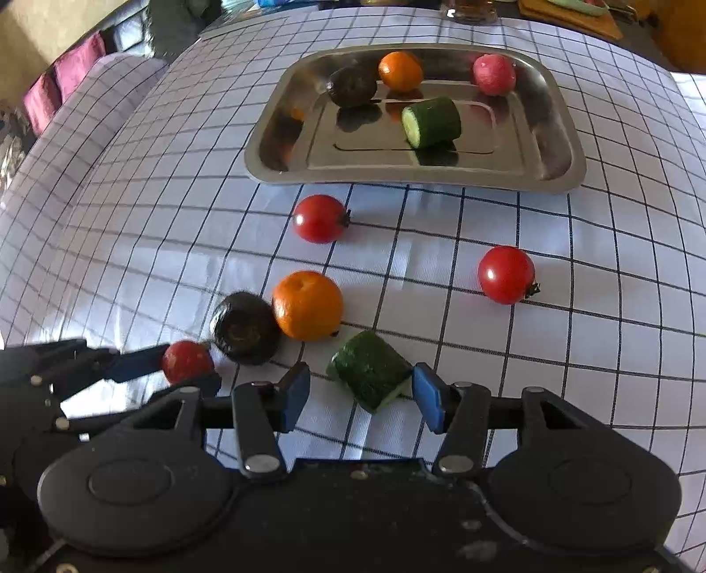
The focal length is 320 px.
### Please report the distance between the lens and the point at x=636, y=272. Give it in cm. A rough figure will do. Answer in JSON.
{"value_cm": 18}

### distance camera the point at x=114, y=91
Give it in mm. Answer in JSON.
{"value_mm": 378}

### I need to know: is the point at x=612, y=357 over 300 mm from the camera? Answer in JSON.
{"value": false}

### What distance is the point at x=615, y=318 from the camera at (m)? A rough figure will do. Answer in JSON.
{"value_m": 0.17}

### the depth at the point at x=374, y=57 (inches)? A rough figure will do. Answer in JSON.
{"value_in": 10}

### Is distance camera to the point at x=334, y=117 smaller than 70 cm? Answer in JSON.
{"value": true}

